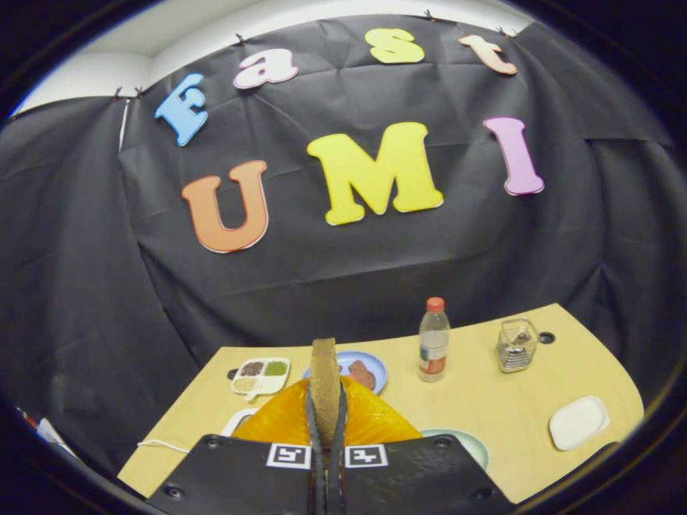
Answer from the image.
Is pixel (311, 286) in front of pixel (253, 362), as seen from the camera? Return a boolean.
false
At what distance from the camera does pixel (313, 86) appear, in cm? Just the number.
62.1
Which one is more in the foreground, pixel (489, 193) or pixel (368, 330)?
pixel (489, 193)
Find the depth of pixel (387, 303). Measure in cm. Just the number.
78.5
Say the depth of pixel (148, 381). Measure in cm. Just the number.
59.8
